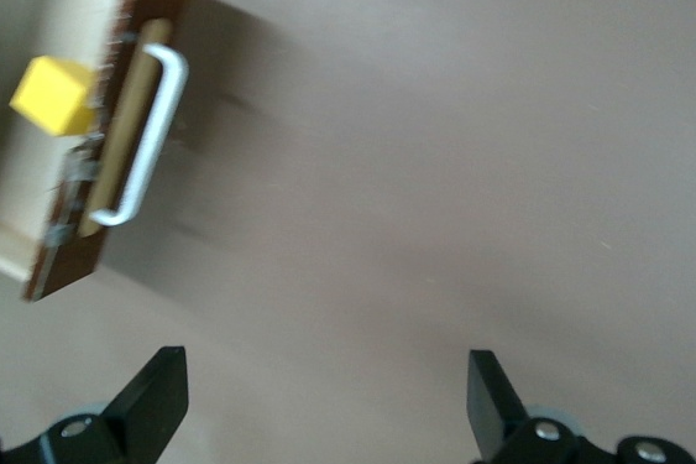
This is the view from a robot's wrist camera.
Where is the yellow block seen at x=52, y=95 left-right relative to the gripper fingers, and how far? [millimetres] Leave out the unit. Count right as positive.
-249

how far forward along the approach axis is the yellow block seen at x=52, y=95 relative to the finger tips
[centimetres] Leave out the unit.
25.2

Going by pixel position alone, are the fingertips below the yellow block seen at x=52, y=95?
yes

